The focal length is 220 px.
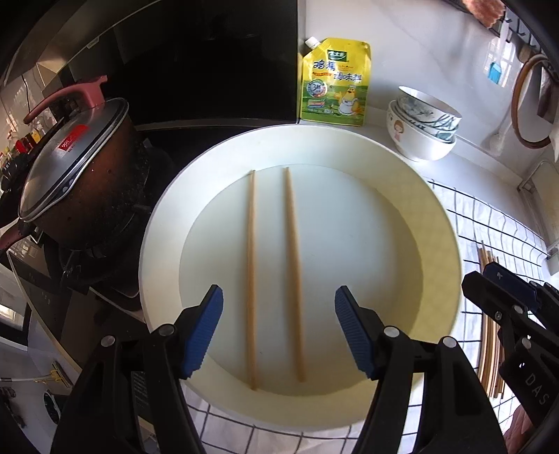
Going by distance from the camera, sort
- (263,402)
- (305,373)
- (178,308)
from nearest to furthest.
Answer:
1. (263,402)
2. (305,373)
3. (178,308)

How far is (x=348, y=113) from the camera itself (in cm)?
34.0

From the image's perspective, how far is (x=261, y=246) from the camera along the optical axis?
215 millimetres

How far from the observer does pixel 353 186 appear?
24.9cm

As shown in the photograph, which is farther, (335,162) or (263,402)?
(335,162)

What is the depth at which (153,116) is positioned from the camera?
37.5 centimetres

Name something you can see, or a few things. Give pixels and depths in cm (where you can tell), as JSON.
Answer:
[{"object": "large round white tray", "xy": [156, 244], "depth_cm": 16.9}, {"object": "glass lid", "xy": [77, 168]}, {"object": "yellow seasoning pouch", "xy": [333, 84], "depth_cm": 30.9}]

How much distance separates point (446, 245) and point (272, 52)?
0.343m

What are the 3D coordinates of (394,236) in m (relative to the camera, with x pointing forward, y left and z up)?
(0.217, -0.129, -0.003)

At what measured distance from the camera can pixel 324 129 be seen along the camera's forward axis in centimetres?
22.4

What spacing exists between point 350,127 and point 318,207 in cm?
23.8

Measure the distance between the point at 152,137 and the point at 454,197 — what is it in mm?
592

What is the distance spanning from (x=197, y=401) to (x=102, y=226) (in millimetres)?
203

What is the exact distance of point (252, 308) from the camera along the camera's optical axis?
0.183 meters

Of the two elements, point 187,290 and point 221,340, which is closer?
point 221,340

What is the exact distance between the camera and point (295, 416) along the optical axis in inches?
4.09

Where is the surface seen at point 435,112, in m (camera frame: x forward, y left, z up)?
(0.205, -0.219, 0.171)

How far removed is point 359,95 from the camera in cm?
31.5
